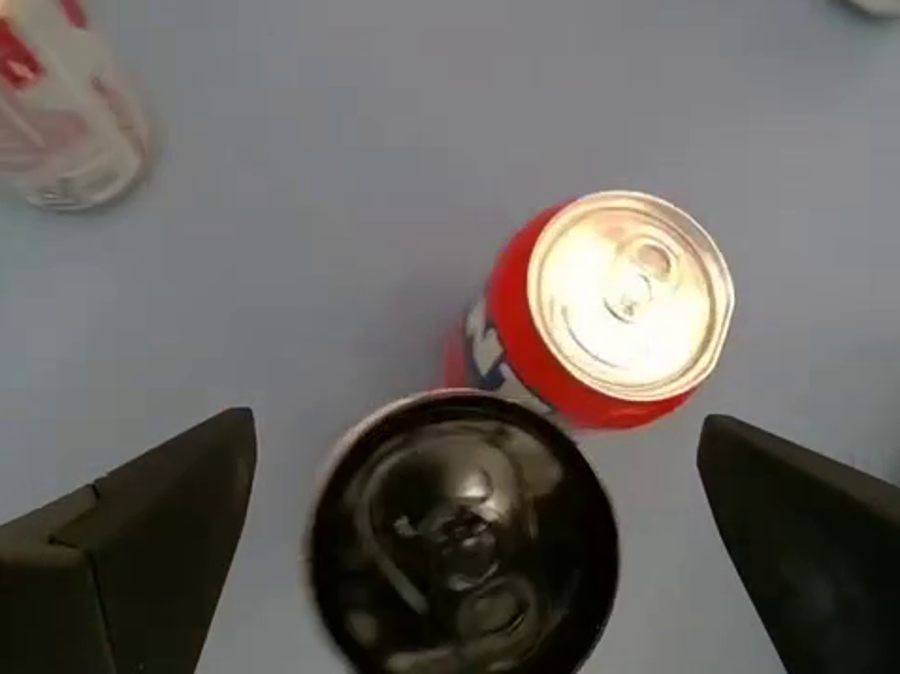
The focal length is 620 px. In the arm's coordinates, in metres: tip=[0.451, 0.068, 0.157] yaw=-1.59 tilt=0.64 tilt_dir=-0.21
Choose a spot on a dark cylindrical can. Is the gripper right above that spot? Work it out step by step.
Dark cylindrical can: pixel (460, 529)
Where the gripper would land: (483, 443)
Offset right in the image ≈ -0.004 m
Offset up in the image ≈ -0.015 m
Image right, in the arm's axes = (cos(yaw), sin(yaw)) = (cos(-1.59), sin(-1.59)) = (-0.019, -1.000)
Image up, in the arm's axes = (-sin(yaw), cos(yaw)) = (1.000, -0.019)
Move = offset right * image right + offset up * image up = -0.004 * (-0.019, -1.000) + (-0.015) * (1.000, -0.019) = (-0.015, 0.004) m
New position = tip + move = (0.451, 0.068) + (-0.015, 0.004) = (0.436, 0.072) m
Length of the move = sqrt((-0.015)^2 + 0.004^2) = 0.016 m
Lined up (within 0.02 m)? 0.016 < 0.02, so yes
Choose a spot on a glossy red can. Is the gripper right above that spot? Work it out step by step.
Glossy red can: pixel (607, 317)
Where the gripper would land: (483, 443)
Offset right in the image ≈ 0.039 m
Offset up in the image ≈ 0.035 m
Image right, in the arm's axes = (cos(yaw), sin(yaw)) = (cos(-1.59), sin(-1.59)) = (-0.019, -1.000)
Image up, in the arm's axes = (-sin(yaw), cos(yaw)) = (1.000, -0.019)
Move = offset right * image right + offset up * image up = 0.039 * (-0.019, -1.000) + 0.035 * (1.000, -0.019) = (0.034, -0.040) m
New position = tip + move = (0.451, 0.068) + (0.034, -0.040) = (0.485, 0.028) m
Length of the move = sqrt(0.034^2 + (-0.040)^2) = 0.052 m
Lined up (within 0.02 m)? 0.052 >= 0.02, so no
